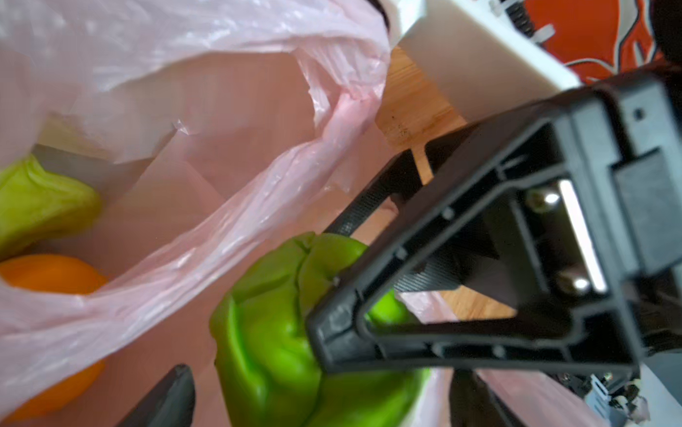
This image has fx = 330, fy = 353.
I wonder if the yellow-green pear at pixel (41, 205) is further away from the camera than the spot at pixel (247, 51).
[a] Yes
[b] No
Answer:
[a]
